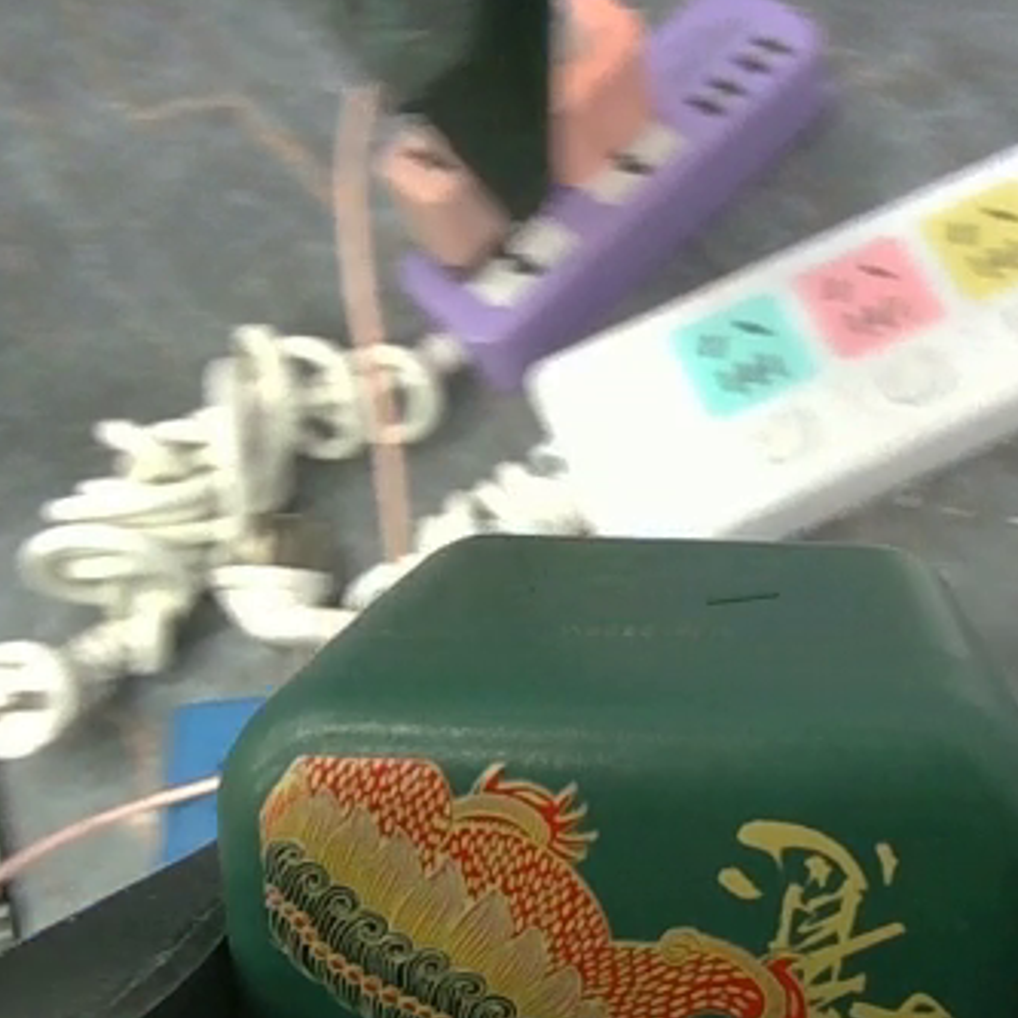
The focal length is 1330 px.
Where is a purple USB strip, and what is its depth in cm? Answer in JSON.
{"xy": [741, 50], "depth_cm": 43.8}
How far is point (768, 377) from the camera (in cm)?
39.3
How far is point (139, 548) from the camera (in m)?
0.40
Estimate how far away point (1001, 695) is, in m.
0.09
